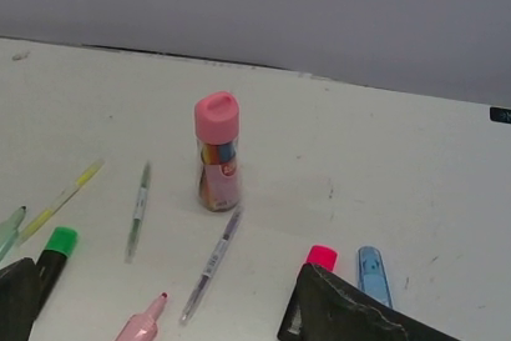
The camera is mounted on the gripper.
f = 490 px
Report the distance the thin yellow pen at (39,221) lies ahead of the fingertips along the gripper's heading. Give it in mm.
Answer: 257 mm
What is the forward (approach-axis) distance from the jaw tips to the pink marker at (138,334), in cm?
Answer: 10.9 cm
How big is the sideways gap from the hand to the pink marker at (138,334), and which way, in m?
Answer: Left: 0.036 m
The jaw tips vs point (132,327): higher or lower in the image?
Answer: Higher
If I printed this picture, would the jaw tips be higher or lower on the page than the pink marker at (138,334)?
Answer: Higher
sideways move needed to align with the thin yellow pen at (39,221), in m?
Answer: Left: 0.159 m
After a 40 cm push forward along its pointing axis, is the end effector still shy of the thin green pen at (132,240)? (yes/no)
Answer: No
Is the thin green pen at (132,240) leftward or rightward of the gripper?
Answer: Left
